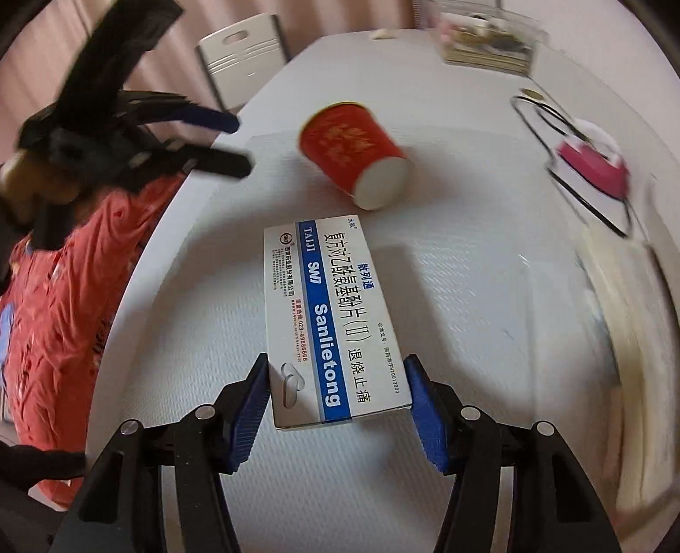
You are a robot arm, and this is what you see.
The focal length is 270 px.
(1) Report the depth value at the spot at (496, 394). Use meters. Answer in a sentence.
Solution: Its depth is about 0.123 m.
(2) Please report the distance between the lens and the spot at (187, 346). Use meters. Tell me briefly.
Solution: Maybe 0.179 m.
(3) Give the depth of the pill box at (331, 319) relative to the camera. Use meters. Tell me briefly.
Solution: Looks like 0.118 m.
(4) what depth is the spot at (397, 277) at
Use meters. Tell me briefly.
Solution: Around 0.173 m.
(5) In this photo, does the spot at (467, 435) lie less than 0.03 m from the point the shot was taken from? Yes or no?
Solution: no
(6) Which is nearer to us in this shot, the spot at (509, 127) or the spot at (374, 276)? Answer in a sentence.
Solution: The spot at (374, 276) is closer.
